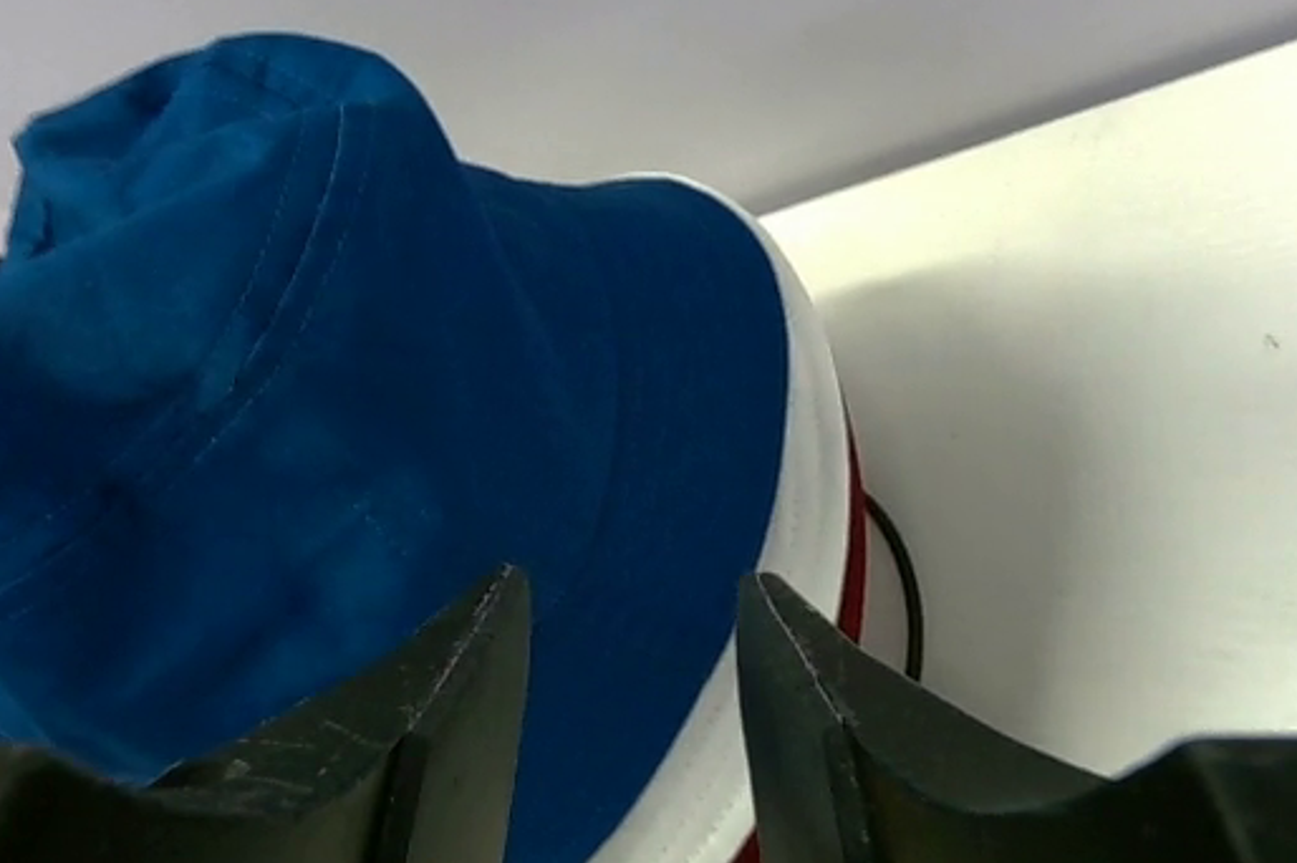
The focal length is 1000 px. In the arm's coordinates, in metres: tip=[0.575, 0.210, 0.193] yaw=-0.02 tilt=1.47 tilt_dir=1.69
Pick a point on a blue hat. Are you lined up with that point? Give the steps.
Blue hat: pixel (293, 372)
Where the gripper would land if it went straight down: (1204, 752)
Offset right in the image ~ -0.036 m
Offset up in the image ~ 0.038 m
Image right, in the arm's axes = (cos(yaw), sin(yaw)) = (cos(-0.02), sin(-0.02)) = (1.000, -0.020)
Image up, in the arm's axes = (-sin(yaw), cos(yaw)) = (0.020, 1.000)
Move = offset right * image right + offset up * image up = -0.036 * (1.000, -0.020) + 0.038 * (0.020, 1.000) = (-0.035, 0.039) m
Target = tip + move = (0.575, 0.210) + (-0.035, 0.039) = (0.540, 0.249) m
Distance to move = sqrt((-0.035)**2 + 0.039**2) = 0.052 m
Lined up (within 0.02 m)? 0.052 >= 0.02, so no
